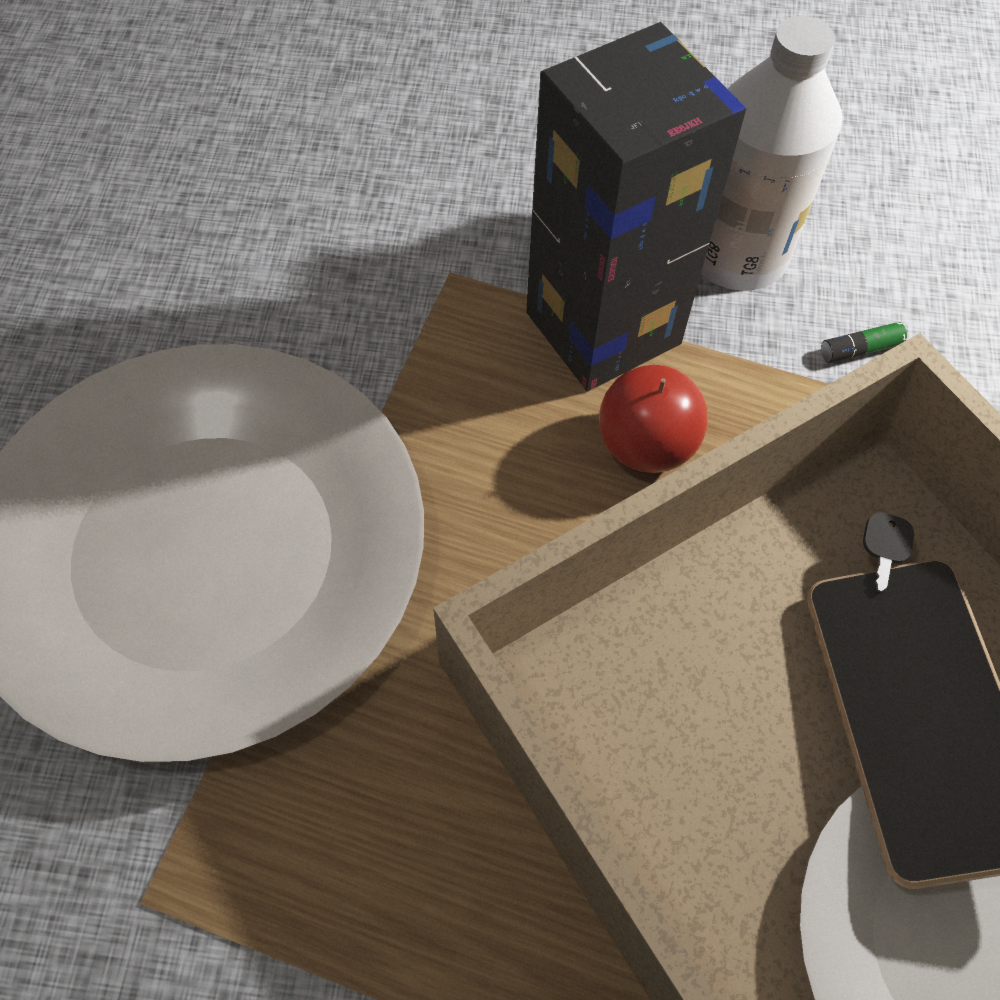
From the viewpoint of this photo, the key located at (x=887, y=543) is 56.0 cm away.
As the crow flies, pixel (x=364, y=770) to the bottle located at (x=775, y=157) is 39.0 cm.
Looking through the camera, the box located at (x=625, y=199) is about 50.0 cm away.
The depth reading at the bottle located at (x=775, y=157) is 58.0 cm.
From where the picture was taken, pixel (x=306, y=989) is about 48.6 cm away.
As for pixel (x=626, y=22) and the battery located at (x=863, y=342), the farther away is pixel (x=626, y=22).
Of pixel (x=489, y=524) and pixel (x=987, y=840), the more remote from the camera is pixel (x=489, y=524).
